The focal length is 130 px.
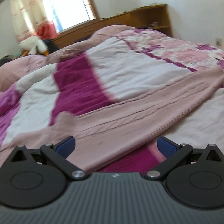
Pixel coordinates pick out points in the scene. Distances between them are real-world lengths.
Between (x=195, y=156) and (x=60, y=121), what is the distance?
0.802 feet

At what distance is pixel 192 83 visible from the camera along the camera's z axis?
9.20 inches

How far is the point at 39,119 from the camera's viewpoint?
0.365m

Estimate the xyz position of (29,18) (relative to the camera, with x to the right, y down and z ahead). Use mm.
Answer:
(-1617, -1744, 1562)

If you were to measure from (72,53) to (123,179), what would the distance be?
0.732 meters

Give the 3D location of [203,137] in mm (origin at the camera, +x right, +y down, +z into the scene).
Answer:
(128, 38, 145)

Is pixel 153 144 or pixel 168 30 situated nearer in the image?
pixel 153 144

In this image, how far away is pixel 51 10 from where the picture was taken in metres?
1.751

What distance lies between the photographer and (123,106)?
0.259 meters

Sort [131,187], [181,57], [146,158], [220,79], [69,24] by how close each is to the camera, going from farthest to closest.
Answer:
[69,24], [181,57], [220,79], [146,158], [131,187]

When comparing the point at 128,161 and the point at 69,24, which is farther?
the point at 69,24

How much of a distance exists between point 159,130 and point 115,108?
0.106 metres

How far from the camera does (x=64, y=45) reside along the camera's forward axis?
1909 mm

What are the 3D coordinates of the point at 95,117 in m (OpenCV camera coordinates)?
(-0.034, 0.012, 0.257)

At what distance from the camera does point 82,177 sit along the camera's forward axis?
5.5 centimetres

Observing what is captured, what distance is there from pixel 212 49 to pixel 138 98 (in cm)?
34.6

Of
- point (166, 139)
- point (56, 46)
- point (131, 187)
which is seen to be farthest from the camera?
point (56, 46)

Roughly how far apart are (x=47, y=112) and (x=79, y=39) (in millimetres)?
2027

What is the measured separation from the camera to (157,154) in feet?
0.519

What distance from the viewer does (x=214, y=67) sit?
0.219 m

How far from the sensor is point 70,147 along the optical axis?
113 mm

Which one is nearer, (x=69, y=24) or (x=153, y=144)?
(x=153, y=144)

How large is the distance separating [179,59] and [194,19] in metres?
1.392
